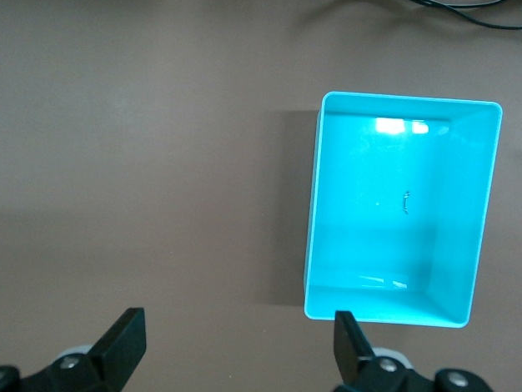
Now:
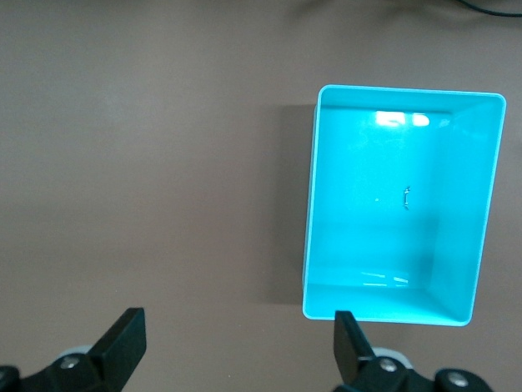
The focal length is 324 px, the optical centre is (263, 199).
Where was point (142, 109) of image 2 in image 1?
[150, 113]
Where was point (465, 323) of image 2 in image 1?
[463, 324]
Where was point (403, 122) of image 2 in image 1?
[403, 128]
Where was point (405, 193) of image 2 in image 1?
[405, 197]
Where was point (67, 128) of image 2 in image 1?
[76, 129]
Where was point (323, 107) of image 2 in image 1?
[327, 113]
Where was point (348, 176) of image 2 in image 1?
[349, 180]
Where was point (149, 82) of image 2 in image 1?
[157, 87]
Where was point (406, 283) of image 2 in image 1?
[405, 286]
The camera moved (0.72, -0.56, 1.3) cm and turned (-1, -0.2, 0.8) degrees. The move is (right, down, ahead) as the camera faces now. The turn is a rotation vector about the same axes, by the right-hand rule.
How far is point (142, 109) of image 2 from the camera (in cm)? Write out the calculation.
In image 1: (150, 113)
Lens distortion: small
Without the rotation = (150, 113) rotated by (1, 0.2, -0.8) degrees = (149, 109)
Shift in x = 149 - 142 = 7 px, too small to triangulate
Depth by eye ≈ 51.4 cm
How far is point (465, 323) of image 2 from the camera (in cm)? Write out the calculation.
In image 1: (463, 324)
Lens distortion: small
Without the rotation = (463, 324) rotated by (1, 0.2, -0.8) degrees = (465, 315)
Shift in y = 315 - 323 = -8 px, too small to triangulate
Depth by eye ≈ 44.3 cm
